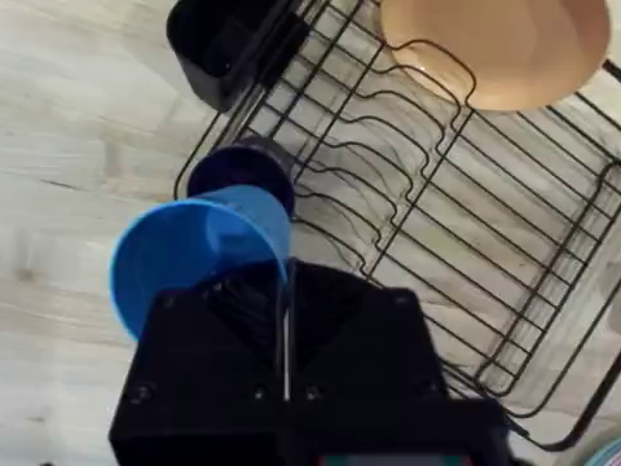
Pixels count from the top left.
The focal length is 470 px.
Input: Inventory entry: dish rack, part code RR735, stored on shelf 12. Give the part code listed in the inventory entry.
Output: RR735
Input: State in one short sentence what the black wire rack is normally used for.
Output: It is normally used for holding washed dishes while they dry.
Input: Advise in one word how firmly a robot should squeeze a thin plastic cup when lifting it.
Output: Gently
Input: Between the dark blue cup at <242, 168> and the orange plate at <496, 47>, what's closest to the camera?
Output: The dark blue cup
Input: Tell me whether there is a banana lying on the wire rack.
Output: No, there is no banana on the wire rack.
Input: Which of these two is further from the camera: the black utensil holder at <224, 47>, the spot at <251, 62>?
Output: The black utensil holder at <224, 47>
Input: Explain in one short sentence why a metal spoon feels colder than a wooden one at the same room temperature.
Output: Metal conducts heat away from your hand faster than wood does.
